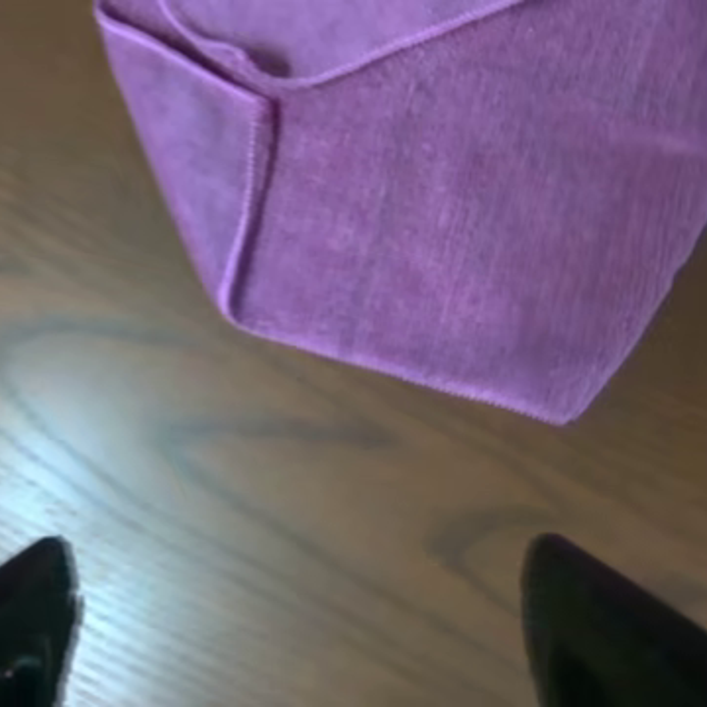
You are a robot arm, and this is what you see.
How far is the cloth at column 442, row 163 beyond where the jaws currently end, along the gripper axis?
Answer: I'd say 23.2 cm.
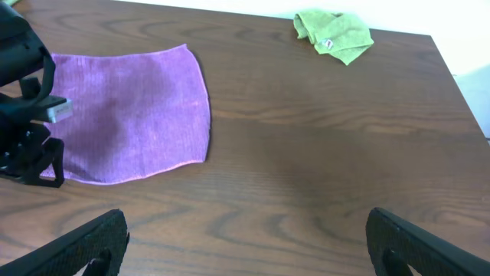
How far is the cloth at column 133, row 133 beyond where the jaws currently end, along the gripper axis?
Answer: I'd say 34.8 cm.
